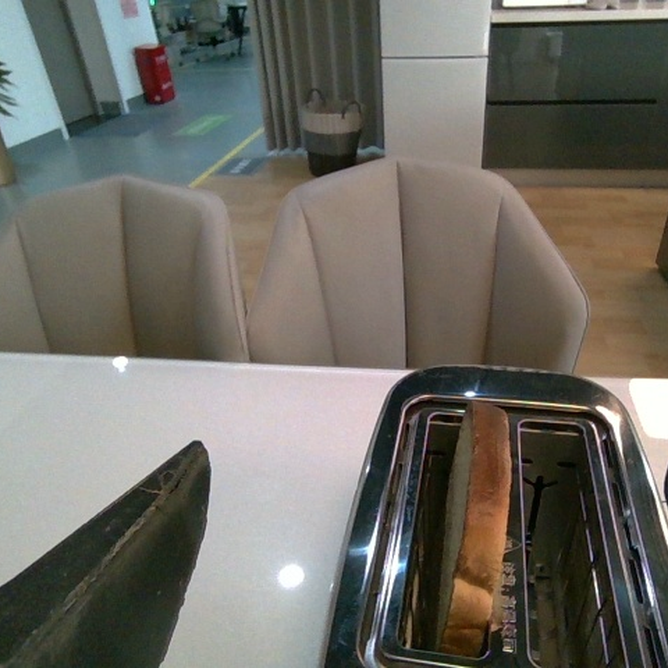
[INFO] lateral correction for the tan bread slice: Right 1 inch.
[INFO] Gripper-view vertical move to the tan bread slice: Down.
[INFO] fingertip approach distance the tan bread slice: 4 inches.
